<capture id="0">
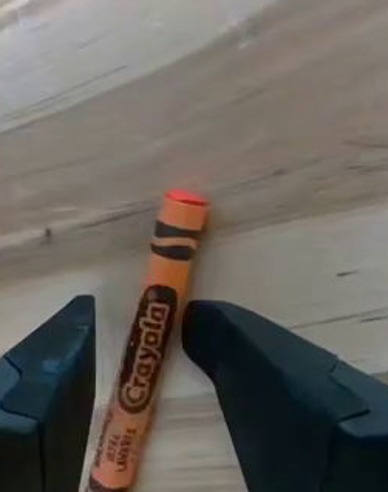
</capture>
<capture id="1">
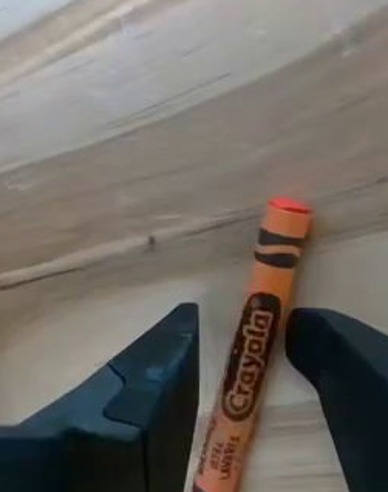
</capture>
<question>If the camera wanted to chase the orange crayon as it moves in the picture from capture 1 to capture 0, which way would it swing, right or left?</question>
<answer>left</answer>
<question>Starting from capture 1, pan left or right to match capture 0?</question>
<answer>right</answer>
